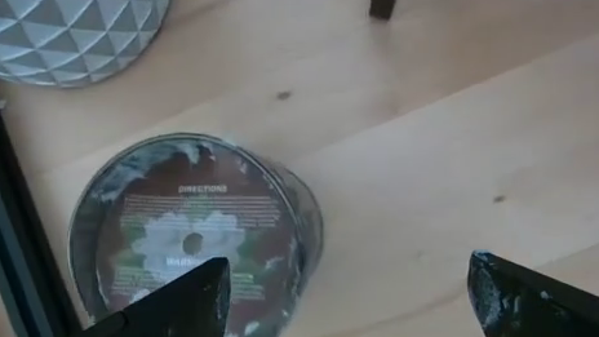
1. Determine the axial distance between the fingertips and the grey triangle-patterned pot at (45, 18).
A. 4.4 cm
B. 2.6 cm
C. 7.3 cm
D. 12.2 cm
C
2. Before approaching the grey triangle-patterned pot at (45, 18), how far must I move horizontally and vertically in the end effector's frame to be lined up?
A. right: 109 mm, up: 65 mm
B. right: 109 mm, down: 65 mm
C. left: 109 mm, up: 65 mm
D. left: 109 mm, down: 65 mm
C
